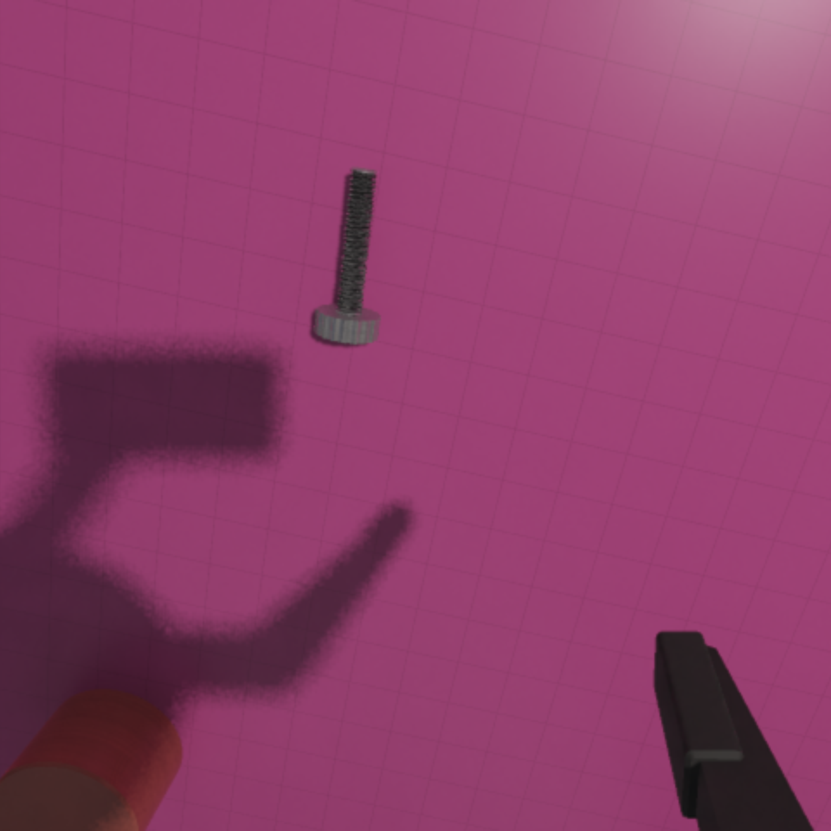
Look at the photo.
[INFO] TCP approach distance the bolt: 15 cm
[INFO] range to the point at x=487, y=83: 23 cm
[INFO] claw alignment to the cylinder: left 12 cm, down 14 cm
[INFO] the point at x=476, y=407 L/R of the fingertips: right
